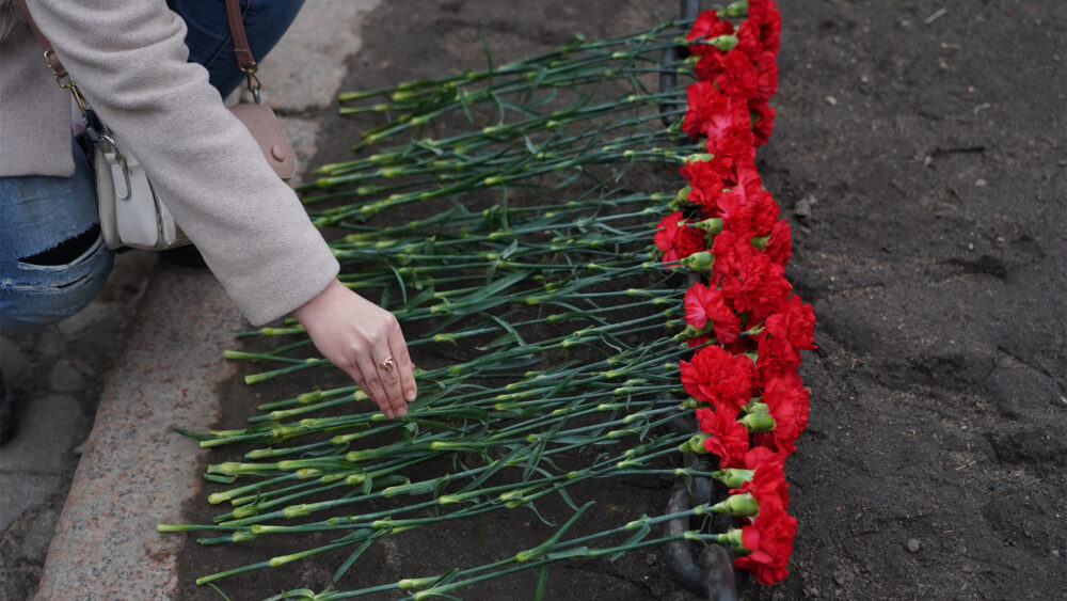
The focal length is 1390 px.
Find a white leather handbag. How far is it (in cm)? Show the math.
Position in the image: (130, 202)
Opposite edges: (96, 140), (158, 250)
Span in pixels = √((158 − 96)² + (250 − 140)²) = 126 px
Physical span ≈ 12.3 cm
Distance from the camera = focal length × physical span ÷ span in pixels = 1390 × 12.3 ÷ 126 = 135.7 cm
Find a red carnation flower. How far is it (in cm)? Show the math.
Position in the image: (786, 410)
Opposite edges: (786, 376), (786, 452)
Span in pixels = 452 − 376 = 76 px
Physical span ≈ 6.4 cm
Distance from the camera = focal length × physical span ÷ span in pixels = 1390 × 6.4 ÷ 76 = 117.1 cm
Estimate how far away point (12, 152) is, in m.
1.303
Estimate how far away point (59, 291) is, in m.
1.399
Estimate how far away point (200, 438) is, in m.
1.357
